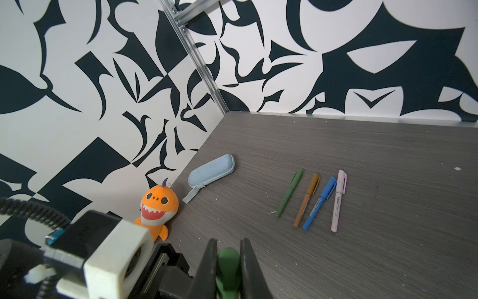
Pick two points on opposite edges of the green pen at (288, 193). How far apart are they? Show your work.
Actual span ≈ 14.1 cm
Opposite edges: (277, 217), (301, 168)
Span in pixels = √((301 - 277)² + (217 - 168)²) = 55 px
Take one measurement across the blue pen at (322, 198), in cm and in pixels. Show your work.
Actual span ≈ 13.7 cm
Opposite edges: (304, 229), (335, 178)
Span in pixels = √((335 - 304)² + (229 - 178)²) = 60 px
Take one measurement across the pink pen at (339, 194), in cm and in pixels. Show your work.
Actual span ≈ 13.5 cm
Opposite edges: (333, 232), (343, 171)
Span in pixels = √((343 - 333)² + (232 - 171)²) = 62 px
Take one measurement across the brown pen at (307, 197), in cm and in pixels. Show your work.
Actual span ≈ 13.5 cm
Opposite edges: (295, 227), (317, 174)
Span in pixels = √((317 - 295)² + (227 - 174)²) = 57 px
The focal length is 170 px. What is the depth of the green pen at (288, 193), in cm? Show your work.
Distance = focal length · actual span / span in pixels = 170 · 14.1 / 55 = 43.6 cm
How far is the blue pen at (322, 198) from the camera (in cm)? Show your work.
Distance = focal length · actual span / span in pixels = 170 · 13.7 / 60 = 38.8 cm
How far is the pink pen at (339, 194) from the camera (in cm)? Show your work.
Distance = focal length · actual span / span in pixels = 170 · 13.5 / 62 = 37.0 cm
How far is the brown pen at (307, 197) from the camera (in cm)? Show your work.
Distance = focal length · actual span / span in pixels = 170 · 13.5 / 57 = 40.3 cm
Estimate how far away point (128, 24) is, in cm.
54.3
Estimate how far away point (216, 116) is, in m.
0.875
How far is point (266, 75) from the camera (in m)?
0.601
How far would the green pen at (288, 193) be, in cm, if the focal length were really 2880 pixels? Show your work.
Distance = focal length · actual span / span in pixels = 2880 · 14.1 / 55 = 738.3 cm
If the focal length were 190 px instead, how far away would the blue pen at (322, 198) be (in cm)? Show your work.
Distance = focal length · actual span / span in pixels = 190 · 13.7 / 60 = 43.4 cm
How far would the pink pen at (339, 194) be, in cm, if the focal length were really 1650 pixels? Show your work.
Distance = focal length · actual span / span in pixels = 1650 · 13.5 / 62 = 359.3 cm
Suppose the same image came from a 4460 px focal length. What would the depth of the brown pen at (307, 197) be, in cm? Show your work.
Distance = focal length · actual span / span in pixels = 4460 · 13.5 / 57 = 1056.3 cm
